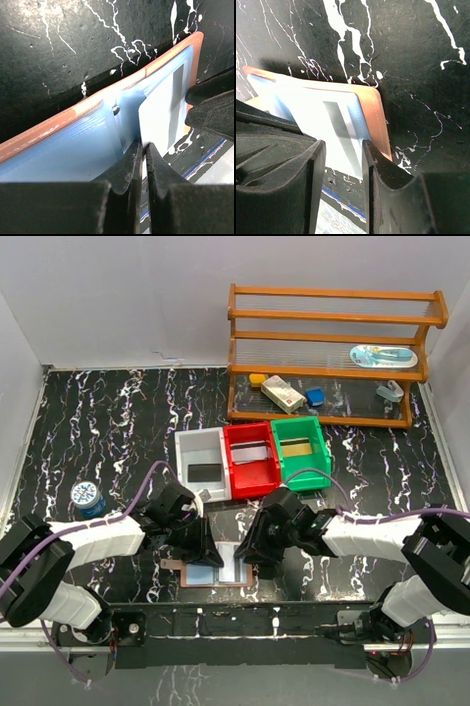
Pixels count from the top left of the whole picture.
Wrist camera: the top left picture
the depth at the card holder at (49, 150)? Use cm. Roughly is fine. Approx. 11 cm
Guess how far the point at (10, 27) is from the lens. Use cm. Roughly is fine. Approx. 8 cm
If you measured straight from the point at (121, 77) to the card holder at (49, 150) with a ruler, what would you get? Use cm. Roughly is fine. Approx. 5 cm
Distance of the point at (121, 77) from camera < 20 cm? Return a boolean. True
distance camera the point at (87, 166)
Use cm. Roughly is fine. Approx. 13 cm
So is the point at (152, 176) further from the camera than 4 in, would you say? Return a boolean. False
